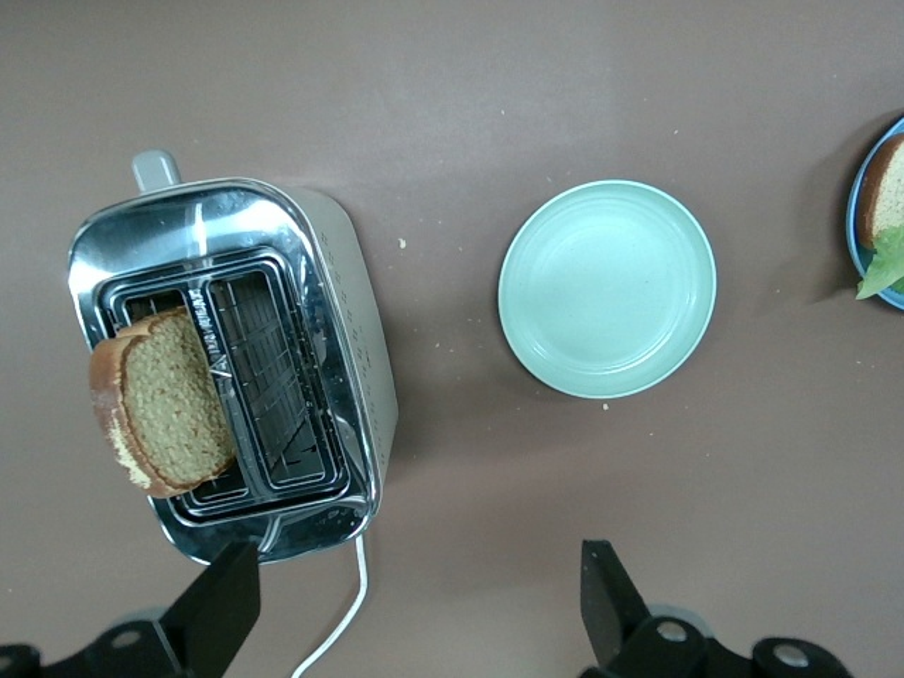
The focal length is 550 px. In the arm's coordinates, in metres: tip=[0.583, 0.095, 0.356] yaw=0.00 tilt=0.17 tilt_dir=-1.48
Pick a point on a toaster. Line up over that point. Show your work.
Toaster: at (341, 325)
Spot straight below the gripper: (438, 311)
Offset right in the image ≈ -0.057 m
Offset up in the image ≈ 0.029 m (measured parallel to the ground, though from here the point appears below the landing spot)
Image right, in the arm's axes = (cos(yaw), sin(yaw)) = (cos(0.00), sin(0.00)) = (1.000, 0.000)
Image up, in the arm's axes = (-sin(yaw), cos(yaw)) = (0.000, 1.000)
Move = offset right × image right + offset up × image up = -0.057 × (1.000, 0.000) + 0.029 × (0.000, 1.000) = (-0.057, 0.029) m
New position = tip + move = (0.583, 0.095) + (-0.057, 0.029) = (0.526, 0.124) m
Length of the move = √((-0.057)² + 0.029²) = 0.064 m
Lined up to begin with (within 0.02 m)? 0.064 ≥ 0.02, so no
